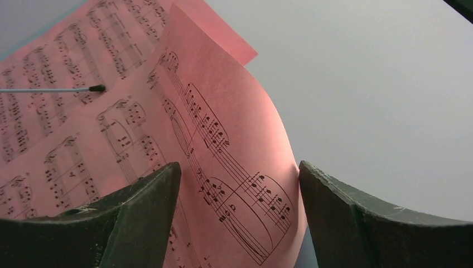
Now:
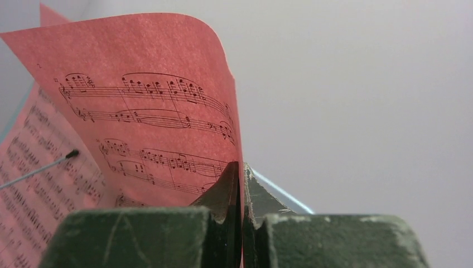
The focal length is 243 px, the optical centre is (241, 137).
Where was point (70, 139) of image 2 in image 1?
[100, 73]
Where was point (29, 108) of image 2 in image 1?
[69, 24]
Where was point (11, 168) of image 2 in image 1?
[21, 77]
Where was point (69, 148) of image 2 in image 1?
[96, 81]
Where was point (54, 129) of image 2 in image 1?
[88, 56]
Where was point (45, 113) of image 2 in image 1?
[84, 35]
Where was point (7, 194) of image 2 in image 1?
[3, 102]
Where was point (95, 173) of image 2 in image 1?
[114, 119]
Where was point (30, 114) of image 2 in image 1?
[68, 30]
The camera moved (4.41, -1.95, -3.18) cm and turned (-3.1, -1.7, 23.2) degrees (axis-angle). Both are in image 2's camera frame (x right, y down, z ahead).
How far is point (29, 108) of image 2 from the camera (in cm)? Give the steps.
Same point in image 1: (69, 24)
Lens distortion: small
Corrected for the turn = (69, 24) rotated by (3.1, 1.7, -23.2) degrees = (44, 87)
Parallax in y = 87 - 108 = -21 px
Pixels from centre = 87 - 137 = -50 px
Depth = (focal length * move down - pixels from centre * move ahead) / parallax = (243 * (-1.95) - (-50) * (-3.18)) / (-21) = (-473.85 - 159) / (-21) = -632.85 / (-21) = 30.1 cm
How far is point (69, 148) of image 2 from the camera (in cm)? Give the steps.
Same point in image 1: (96, 81)
Lens distortion: small
Corrected for the turn = (96, 81) rotated by (3.1, 1.7, -23.2) degrees = (92, 128)
Parallax in x = 92 - 69 = 23 px
Pixels from centre = 92 - 241 = -149 px
Depth = (focal length * move right - pixels from centre * move ahead) / parallax = (243 * 4.41 - (-149) * (-3.18)) / 23 = (1071.63 - 473.82) / 23 = 597.81 / 23 = 26.0 cm
